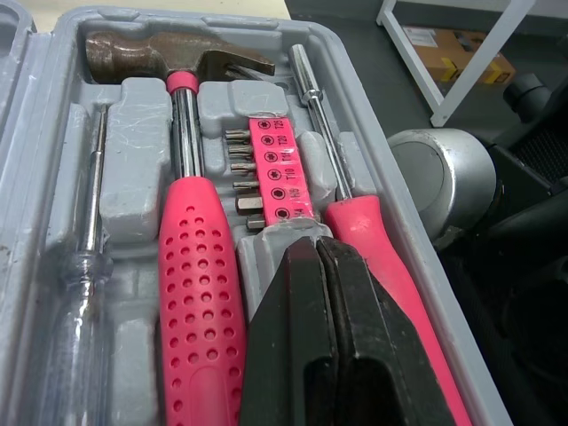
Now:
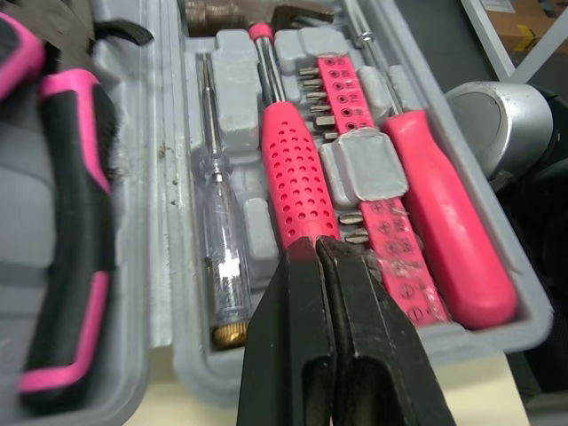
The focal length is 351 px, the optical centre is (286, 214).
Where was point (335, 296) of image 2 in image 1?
on the gripper
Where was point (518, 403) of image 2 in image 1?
out of view
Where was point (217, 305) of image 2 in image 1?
out of view
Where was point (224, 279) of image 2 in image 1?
out of view
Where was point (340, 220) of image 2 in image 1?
hidden
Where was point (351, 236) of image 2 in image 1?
hidden
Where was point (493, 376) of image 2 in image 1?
out of view
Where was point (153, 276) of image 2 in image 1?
out of view
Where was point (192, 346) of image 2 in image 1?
out of view
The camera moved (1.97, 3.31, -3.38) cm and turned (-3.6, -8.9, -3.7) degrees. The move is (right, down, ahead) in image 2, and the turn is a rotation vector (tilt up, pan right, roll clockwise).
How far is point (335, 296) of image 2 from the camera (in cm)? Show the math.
Same point in image 1: it moves with the camera, so can't triangulate
Depth by eye ≈ 6.7 cm
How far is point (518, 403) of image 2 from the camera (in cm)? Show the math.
Same point in image 1: out of view, so can't triangulate
Depth by eye ≈ 11.4 cm
